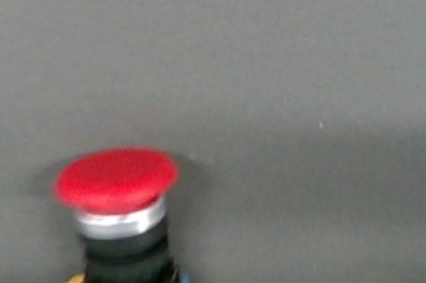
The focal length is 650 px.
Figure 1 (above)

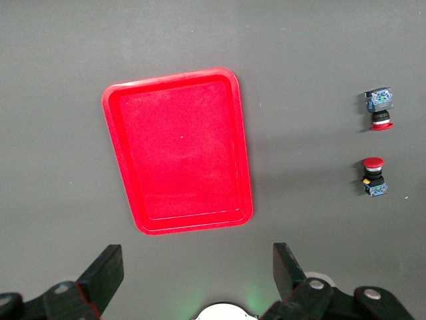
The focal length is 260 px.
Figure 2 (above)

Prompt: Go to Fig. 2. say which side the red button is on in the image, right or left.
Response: Right

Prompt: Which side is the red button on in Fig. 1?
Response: Left

